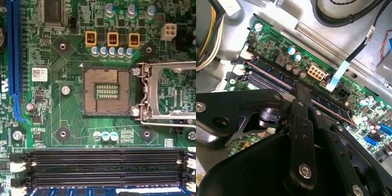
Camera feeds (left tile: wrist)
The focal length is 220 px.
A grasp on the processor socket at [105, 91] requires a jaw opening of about 4.0 cm.
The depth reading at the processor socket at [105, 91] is 19.7 cm.
